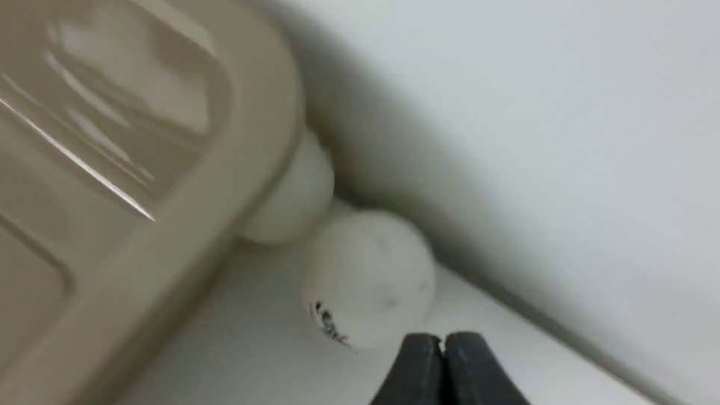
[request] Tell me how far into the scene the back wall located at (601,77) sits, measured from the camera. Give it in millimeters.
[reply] 126 millimeters
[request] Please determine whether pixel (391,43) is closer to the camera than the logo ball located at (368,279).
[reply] yes
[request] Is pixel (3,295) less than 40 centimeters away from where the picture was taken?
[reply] yes
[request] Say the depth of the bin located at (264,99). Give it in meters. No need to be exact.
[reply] 0.15 meters
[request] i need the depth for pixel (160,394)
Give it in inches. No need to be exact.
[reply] 8 inches
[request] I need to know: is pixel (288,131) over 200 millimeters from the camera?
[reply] no
